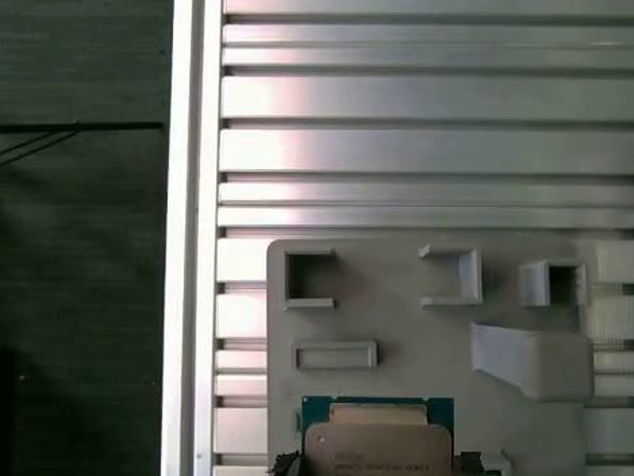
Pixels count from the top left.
In this image, is the grey fixture plate seen at [388, 311] over 20cm away from the camera? Yes or no?
yes
In this image, is point [120, 93] over 170cm away from the camera? Yes or no?
no
In this image, is point [345, 31] over 26cm away from the camera? Yes or no?
yes
